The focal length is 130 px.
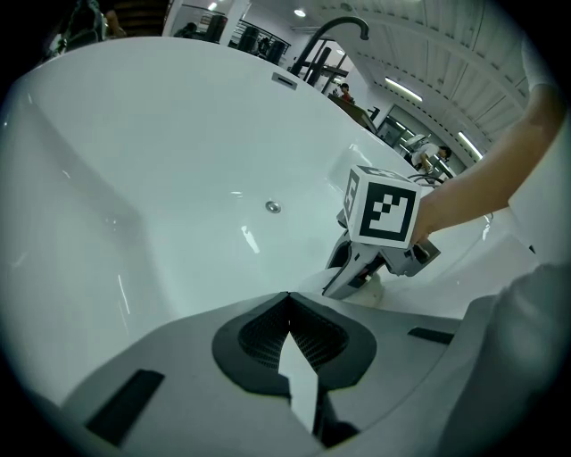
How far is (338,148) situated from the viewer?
0.724m

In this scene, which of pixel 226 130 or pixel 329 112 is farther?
pixel 329 112

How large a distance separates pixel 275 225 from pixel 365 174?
395 millimetres

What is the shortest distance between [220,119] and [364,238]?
41.6cm

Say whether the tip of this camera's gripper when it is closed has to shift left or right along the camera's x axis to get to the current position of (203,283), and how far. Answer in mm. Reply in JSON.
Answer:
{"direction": "left", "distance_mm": 201}

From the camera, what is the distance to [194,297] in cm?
25.2

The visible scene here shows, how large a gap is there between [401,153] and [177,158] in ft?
19.700

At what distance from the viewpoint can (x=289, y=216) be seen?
543mm

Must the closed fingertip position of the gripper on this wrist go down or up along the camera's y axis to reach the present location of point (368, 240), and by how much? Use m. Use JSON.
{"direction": "up", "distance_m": 0.044}

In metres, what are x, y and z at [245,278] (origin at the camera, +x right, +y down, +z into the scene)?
(-0.102, 0.123, 0.333)

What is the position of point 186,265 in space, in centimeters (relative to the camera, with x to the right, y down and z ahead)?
(-24.2, 8.5, 28.4)

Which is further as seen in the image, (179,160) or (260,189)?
(260,189)

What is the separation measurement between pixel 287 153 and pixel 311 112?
0.642ft

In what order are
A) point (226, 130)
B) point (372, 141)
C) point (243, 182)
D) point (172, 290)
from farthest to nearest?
point (372, 141), point (243, 182), point (226, 130), point (172, 290)

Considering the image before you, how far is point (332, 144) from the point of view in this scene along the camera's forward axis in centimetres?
64.9

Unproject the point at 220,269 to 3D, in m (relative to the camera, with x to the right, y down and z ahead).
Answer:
(-0.164, 0.097, 0.318)

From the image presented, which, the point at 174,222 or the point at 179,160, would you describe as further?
the point at 174,222

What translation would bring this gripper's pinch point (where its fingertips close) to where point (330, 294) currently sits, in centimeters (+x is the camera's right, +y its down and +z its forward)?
(5.5, 3.5, 6.1)

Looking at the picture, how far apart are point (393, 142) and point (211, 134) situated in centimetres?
597.9

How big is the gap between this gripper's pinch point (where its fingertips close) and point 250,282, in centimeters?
25.5

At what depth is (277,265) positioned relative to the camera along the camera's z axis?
394mm

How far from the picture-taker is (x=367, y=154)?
702 mm

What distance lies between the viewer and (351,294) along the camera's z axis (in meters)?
0.167

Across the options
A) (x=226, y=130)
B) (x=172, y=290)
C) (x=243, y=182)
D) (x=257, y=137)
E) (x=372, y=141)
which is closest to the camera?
(x=172, y=290)

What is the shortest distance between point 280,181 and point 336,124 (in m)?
0.438

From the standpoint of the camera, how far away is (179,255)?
0.288 metres

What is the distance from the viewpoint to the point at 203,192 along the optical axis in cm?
37.4
